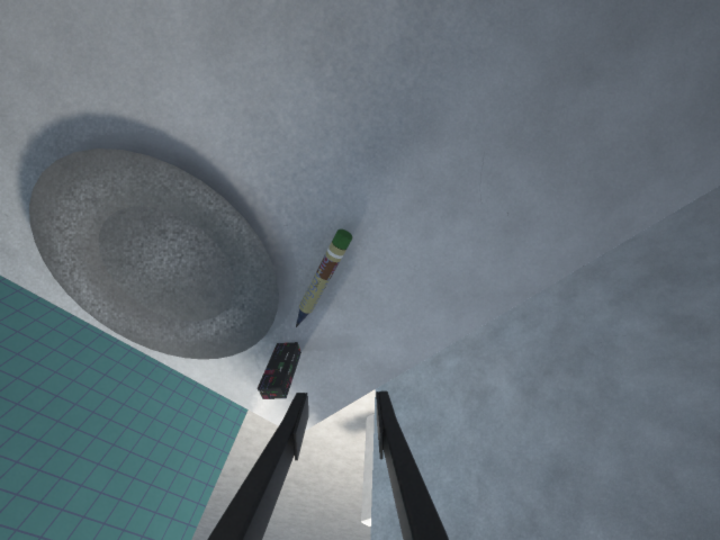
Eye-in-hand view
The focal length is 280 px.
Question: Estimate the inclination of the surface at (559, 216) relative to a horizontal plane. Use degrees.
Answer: roughly 0°

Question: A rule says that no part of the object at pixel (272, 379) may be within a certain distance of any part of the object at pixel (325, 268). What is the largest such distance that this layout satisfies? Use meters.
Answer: roughly 0.035 m

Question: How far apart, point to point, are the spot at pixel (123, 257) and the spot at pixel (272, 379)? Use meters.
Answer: roughly 0.219 m

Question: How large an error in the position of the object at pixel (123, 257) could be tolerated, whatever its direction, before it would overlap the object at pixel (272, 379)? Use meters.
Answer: roughly 0.023 m

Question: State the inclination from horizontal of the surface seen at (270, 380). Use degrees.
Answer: roughly 90°

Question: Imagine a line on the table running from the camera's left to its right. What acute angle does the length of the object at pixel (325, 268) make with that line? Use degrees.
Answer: roughly 63°

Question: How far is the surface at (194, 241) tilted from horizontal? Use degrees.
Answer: roughly 0°

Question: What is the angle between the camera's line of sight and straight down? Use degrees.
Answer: roughly 31°

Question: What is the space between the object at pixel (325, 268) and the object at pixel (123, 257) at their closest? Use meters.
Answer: roughly 0.024 m

